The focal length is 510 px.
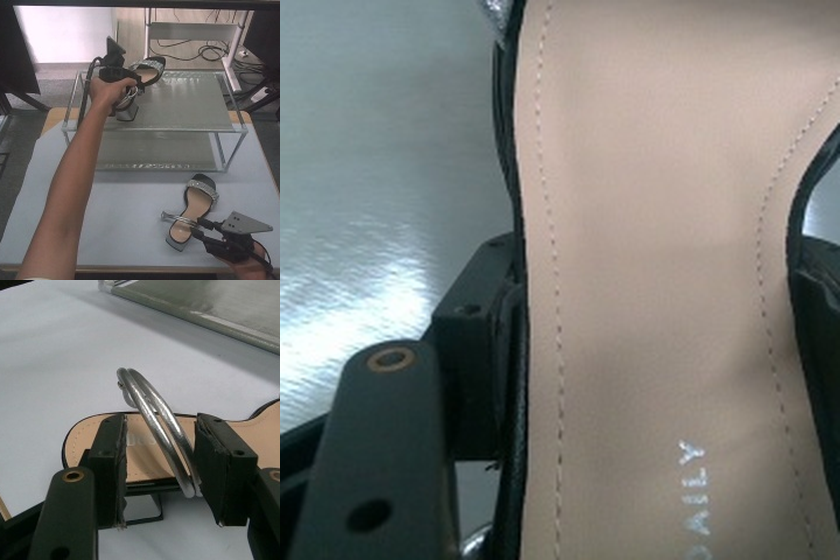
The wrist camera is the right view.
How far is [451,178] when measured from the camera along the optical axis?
33.1 cm

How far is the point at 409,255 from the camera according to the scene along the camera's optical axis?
0.31 meters

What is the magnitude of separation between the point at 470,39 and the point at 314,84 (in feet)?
0.34

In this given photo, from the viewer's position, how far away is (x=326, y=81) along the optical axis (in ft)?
1.06

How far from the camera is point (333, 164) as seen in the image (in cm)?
31.2

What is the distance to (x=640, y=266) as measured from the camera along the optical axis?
9.7cm

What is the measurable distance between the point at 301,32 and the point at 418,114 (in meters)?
0.08

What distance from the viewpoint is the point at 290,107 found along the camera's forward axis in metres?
0.31

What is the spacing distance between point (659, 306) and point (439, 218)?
24.7cm

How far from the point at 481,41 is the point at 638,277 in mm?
315

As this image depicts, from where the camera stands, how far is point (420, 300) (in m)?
0.31

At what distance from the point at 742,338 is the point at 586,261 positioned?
34 millimetres

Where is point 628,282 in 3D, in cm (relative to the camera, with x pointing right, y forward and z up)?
(1.3, 9.8, 0.0)

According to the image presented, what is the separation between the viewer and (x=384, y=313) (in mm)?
301

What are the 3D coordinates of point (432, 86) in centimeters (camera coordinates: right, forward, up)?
(-8.1, 34.2, 12.5)

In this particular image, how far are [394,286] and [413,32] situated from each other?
171 millimetres

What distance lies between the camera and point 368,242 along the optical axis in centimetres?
30.8

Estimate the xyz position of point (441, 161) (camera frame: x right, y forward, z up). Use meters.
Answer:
(-0.072, 0.332, 0.074)
